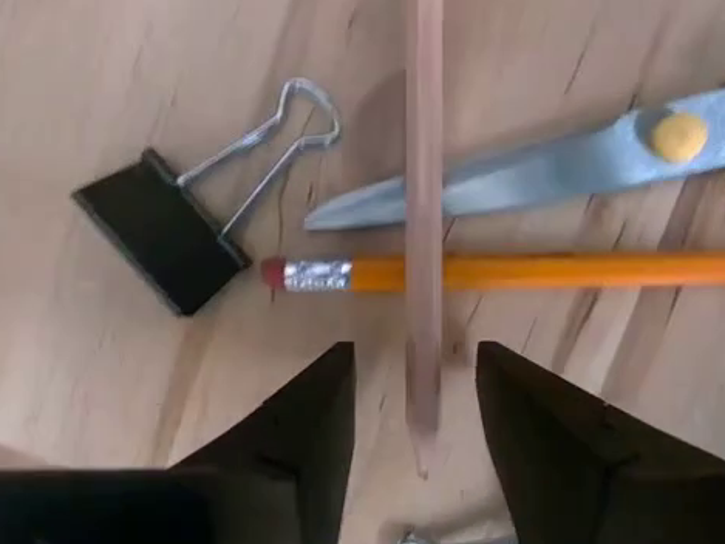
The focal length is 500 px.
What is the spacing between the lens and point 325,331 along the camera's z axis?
0.373 feet

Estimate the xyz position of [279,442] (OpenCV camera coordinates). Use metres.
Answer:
(-0.010, 0.022, 0.063)

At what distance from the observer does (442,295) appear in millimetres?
112

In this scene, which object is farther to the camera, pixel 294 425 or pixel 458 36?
pixel 458 36

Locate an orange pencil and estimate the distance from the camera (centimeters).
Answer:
[569, 272], 10.6 centimeters

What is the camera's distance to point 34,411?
0.118 meters

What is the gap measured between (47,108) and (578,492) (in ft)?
0.426

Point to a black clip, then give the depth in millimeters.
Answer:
(166, 227), 107 millimeters

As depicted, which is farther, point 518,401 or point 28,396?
point 28,396

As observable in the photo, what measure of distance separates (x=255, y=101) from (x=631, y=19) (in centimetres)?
8.5

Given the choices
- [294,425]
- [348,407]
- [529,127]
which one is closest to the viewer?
[294,425]

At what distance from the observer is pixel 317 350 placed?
114 millimetres

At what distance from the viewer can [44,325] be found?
0.384ft

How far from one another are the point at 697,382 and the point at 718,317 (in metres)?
0.015

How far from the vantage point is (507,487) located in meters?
0.087

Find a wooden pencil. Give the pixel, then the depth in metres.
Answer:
(424, 197), 0.108 metres

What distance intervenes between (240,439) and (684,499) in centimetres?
4.9

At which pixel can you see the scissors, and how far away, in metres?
[569,158], 0.106 metres

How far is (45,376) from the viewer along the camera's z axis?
11.8 centimetres

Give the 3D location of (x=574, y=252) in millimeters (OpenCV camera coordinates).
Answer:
(47, -4, 110)

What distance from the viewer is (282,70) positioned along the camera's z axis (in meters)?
0.112
